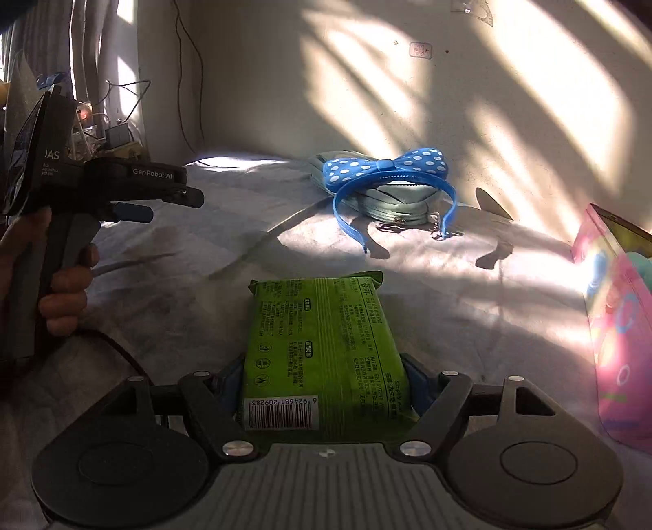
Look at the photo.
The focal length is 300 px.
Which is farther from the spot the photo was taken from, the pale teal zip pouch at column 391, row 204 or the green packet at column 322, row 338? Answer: The pale teal zip pouch.
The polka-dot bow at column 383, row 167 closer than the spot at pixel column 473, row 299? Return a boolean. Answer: False
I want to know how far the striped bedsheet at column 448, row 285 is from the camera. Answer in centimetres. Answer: Around 22.6 cm.
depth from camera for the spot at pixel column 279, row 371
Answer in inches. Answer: Around 4.6 in.
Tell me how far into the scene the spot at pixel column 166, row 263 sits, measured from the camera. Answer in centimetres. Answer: Around 24.8 cm.
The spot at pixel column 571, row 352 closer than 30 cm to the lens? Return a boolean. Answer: True
